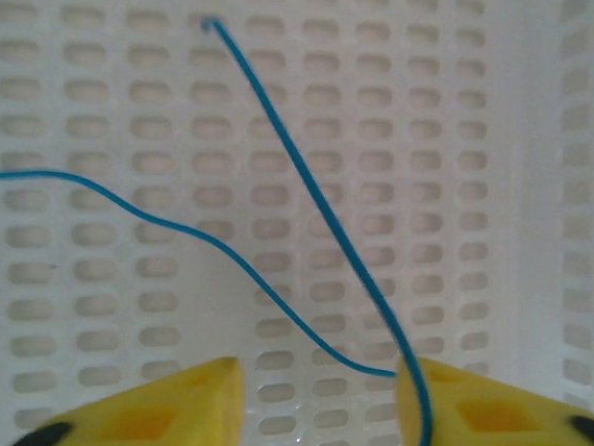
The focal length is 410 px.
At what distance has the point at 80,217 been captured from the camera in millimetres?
106

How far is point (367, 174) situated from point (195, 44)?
0.191 feet

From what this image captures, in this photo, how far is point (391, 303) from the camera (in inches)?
4.73

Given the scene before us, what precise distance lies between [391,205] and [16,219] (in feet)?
0.324

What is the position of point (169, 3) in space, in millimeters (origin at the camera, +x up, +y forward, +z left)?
(57, 107, 33)

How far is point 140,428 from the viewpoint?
0.074 metres

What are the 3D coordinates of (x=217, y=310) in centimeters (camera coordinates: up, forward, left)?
(-2.4, 11.3, 2.2)

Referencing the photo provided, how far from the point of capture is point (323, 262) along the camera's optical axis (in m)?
0.116

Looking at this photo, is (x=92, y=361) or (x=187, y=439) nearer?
(x=187, y=439)

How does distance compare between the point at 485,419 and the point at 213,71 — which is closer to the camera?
the point at 485,419

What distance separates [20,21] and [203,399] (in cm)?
10.0

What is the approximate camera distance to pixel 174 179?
0.110 metres

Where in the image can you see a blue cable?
(292, 153)

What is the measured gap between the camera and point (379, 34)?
116mm

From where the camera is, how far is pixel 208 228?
0.365 ft

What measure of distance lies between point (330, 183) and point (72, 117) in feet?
0.227

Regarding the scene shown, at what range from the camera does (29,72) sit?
4.06 inches
